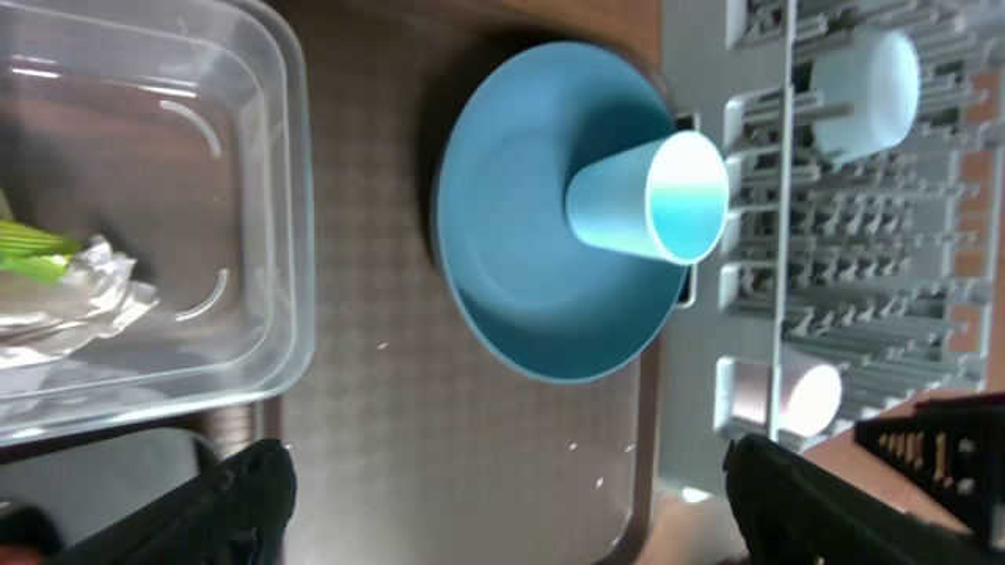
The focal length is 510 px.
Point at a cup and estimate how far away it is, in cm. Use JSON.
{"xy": [647, 198], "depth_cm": 28.1}
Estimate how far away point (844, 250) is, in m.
0.568
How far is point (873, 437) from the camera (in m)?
0.308
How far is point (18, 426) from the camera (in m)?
0.138
